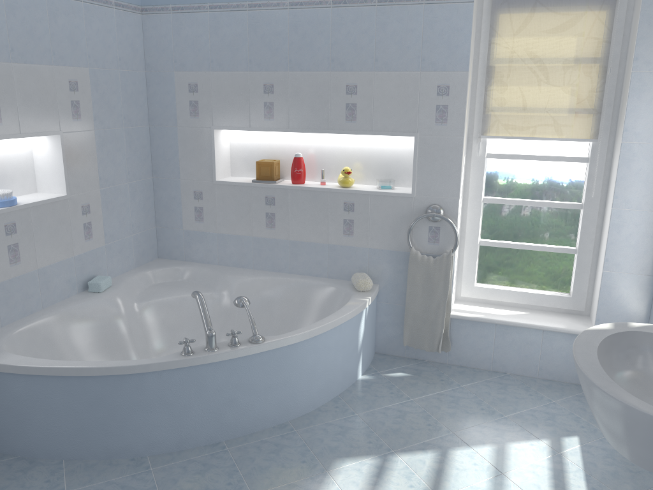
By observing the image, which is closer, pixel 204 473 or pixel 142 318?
pixel 204 473

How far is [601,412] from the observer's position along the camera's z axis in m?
1.47

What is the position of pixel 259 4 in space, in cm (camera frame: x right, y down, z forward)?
(-38, -136, 321)

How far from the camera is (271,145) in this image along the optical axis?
360cm

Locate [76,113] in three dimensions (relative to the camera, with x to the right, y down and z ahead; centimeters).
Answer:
(-134, -70, 303)

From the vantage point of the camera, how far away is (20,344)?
2681 millimetres

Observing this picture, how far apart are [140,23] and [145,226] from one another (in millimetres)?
1259

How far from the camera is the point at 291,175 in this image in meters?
3.45

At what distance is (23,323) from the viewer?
2762 millimetres

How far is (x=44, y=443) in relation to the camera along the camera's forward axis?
8.00ft

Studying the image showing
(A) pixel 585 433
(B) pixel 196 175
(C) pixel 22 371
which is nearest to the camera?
(C) pixel 22 371

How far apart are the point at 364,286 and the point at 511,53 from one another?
1.48 m

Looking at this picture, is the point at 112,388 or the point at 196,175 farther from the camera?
the point at 196,175

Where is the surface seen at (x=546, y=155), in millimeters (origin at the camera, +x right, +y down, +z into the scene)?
(1209, -492, 3104)

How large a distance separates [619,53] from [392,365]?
206cm

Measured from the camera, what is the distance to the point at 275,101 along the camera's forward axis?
3318mm

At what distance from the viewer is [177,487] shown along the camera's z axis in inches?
90.1

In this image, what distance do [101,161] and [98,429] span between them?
155 centimetres

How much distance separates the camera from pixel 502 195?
3230 mm

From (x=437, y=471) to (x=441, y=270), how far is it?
113 centimetres

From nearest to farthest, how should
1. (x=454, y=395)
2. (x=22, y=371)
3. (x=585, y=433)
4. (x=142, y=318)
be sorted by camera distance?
(x=22, y=371), (x=585, y=433), (x=454, y=395), (x=142, y=318)

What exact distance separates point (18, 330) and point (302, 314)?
1.52m

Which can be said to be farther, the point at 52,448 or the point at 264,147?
the point at 264,147
